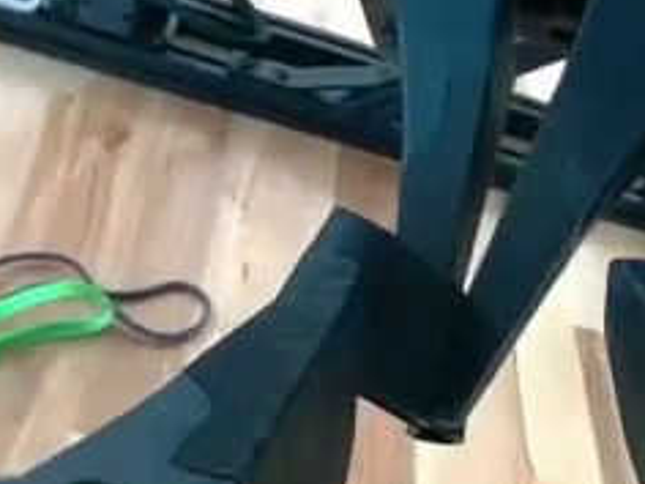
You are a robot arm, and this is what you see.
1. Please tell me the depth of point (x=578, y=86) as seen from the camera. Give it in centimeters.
12.9cm
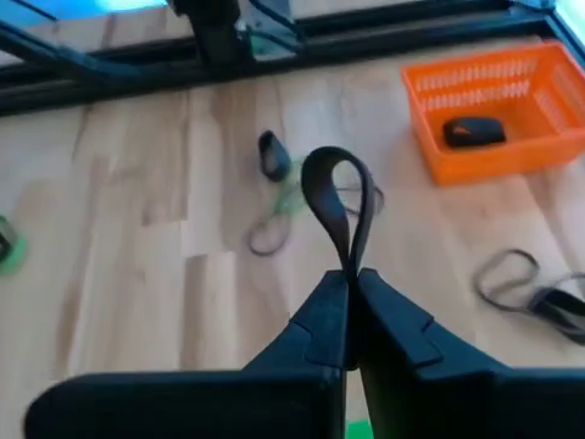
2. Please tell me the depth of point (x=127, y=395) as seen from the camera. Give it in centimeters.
3.5cm
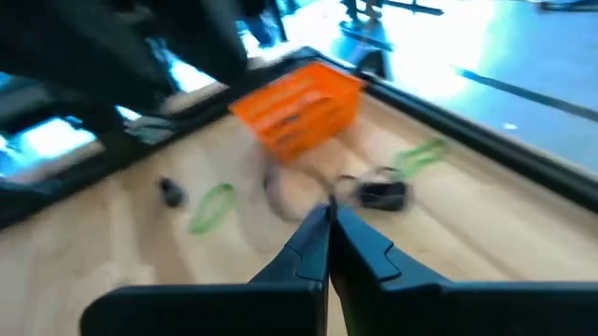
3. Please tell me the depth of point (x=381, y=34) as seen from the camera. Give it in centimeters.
266.6cm
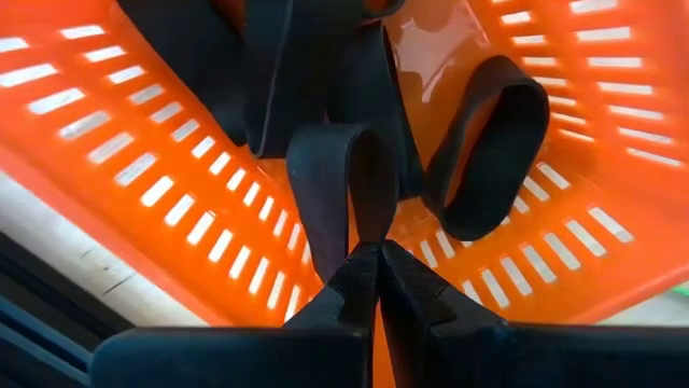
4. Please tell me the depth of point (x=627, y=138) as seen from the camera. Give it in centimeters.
8.6cm
